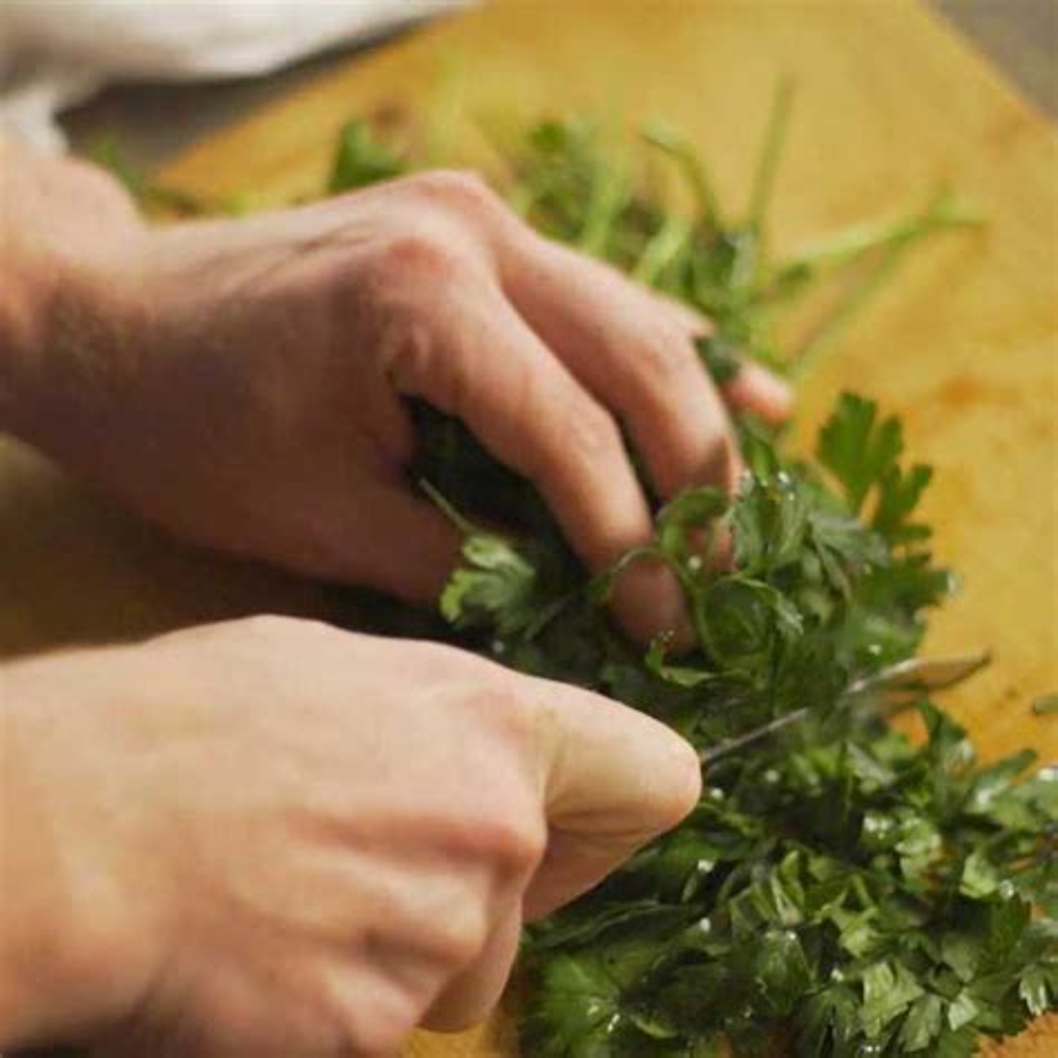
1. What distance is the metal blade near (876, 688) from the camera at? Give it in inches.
about 22.5 in
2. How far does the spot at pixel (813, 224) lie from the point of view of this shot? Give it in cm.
about 68.7 cm
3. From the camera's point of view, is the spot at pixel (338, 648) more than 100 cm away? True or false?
false
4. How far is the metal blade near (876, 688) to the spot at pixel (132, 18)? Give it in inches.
about 11.2 in
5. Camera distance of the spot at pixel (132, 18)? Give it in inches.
about 27.8 in
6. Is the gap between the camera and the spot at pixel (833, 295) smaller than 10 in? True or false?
false
